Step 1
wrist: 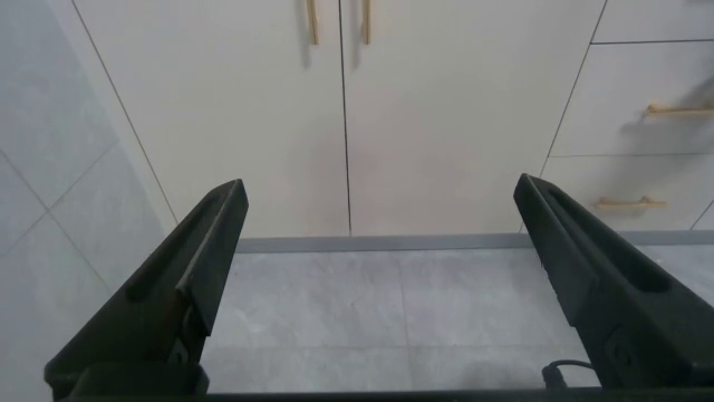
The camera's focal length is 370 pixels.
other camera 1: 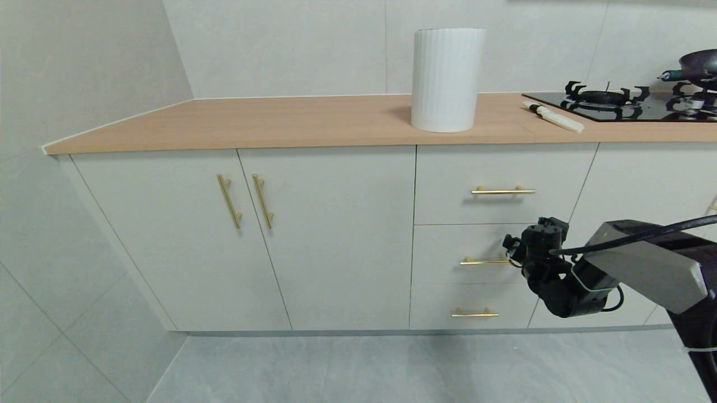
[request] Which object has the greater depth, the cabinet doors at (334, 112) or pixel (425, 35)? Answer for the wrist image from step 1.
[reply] the cabinet doors at (334, 112)
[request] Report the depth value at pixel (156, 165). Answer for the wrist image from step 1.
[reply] ~75.2 cm
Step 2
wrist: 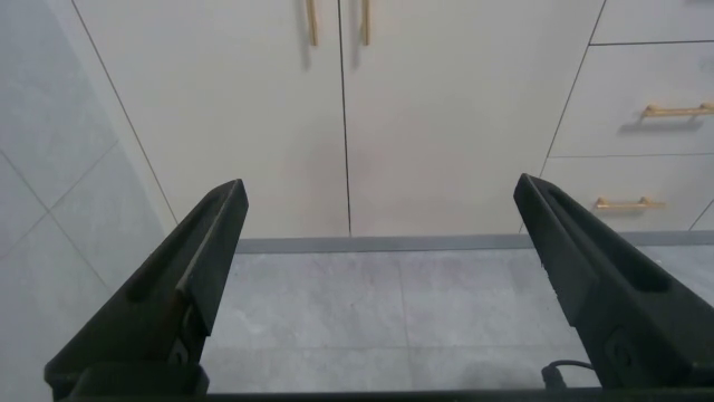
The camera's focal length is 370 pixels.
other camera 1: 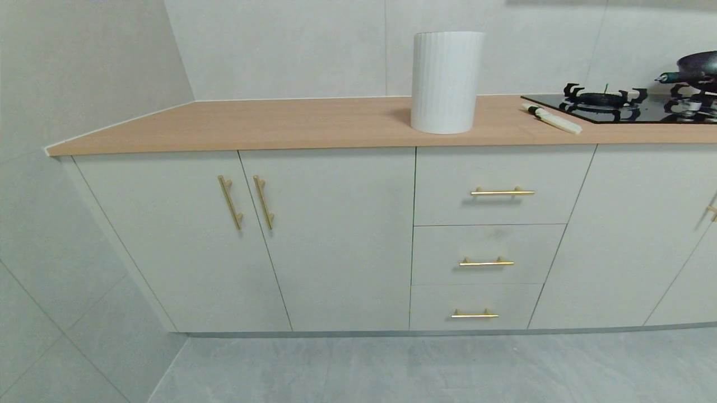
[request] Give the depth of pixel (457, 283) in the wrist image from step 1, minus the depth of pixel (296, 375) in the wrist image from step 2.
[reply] 16.7 cm
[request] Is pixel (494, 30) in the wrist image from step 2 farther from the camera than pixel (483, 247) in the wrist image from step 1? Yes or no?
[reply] no
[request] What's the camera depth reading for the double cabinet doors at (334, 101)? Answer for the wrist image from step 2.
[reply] ~67.4 cm
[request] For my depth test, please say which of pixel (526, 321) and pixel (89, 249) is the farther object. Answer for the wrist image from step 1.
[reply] pixel (526, 321)
